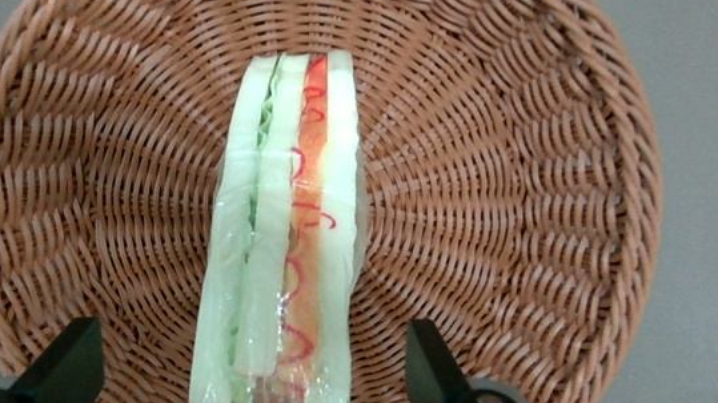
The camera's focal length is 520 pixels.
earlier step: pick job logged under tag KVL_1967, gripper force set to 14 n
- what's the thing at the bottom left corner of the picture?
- it's a dark gripper finger, likely part of the robot or hand-held gripper.
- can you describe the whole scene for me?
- a sandwich in clear plastic wrap is lying in a round brown wicker basket, with white bread and green and orange-red filling showing. two dark gripper fingers poke in from the bottom edge. a plain grey surface shows around the basket on the right.
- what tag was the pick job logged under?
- the pick job was logged under tag KVL_1967.
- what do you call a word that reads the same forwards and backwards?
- a palindrome
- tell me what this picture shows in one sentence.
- a wrapped sandwich sits in a woven brown basket with dark gripper tips at the bottom of the view.
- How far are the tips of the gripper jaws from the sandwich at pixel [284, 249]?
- Roughly 0.026 metres.
